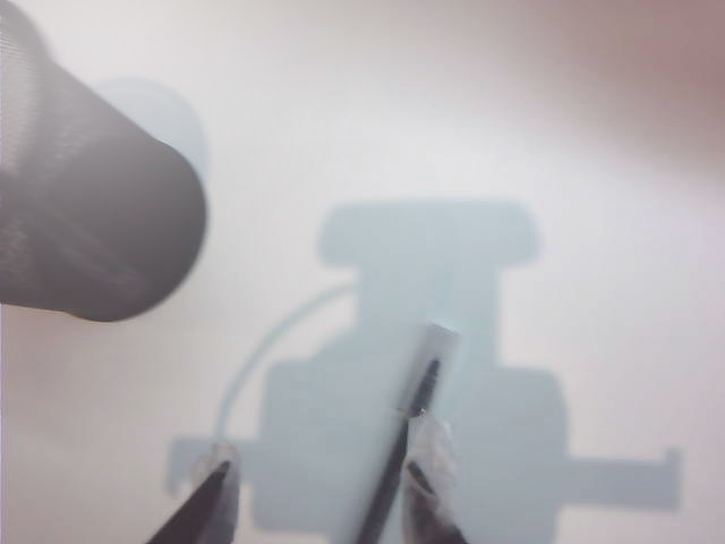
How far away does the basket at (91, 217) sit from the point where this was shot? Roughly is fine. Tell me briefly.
Maybe 16 cm.
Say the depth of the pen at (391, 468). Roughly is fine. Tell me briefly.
About 19 cm.
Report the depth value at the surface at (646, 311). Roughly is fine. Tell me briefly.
It's roughly 19 cm from the lens.
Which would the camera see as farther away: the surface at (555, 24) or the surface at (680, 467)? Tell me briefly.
That would be the surface at (555, 24).
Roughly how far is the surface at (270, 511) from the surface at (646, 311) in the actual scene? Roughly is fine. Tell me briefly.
~16 cm
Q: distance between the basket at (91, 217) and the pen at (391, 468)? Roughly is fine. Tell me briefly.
It comes to 13 cm.
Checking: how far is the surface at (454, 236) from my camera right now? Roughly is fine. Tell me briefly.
Somewhere near 20 cm.
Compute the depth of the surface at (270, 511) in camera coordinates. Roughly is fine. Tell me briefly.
The camera is 20 cm from the surface at (270, 511).
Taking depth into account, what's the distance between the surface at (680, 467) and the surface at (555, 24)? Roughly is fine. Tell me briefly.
Just about 18 cm.
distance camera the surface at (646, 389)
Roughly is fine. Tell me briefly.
18 cm from the camera.
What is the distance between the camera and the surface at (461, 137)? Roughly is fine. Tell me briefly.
I'd say 21 cm.
